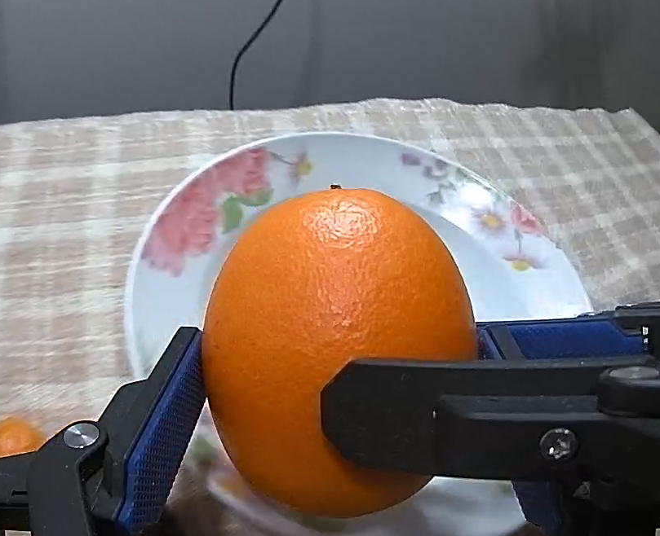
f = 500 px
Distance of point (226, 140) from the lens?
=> 26.1 cm
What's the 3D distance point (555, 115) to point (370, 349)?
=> 35.4 cm
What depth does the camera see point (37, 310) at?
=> 17.5 cm
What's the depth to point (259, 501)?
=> 12.6 cm
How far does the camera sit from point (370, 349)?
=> 8.9 cm
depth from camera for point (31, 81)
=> 36.1 cm
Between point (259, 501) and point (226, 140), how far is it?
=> 19.2 cm
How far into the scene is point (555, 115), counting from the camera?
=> 36.4 cm
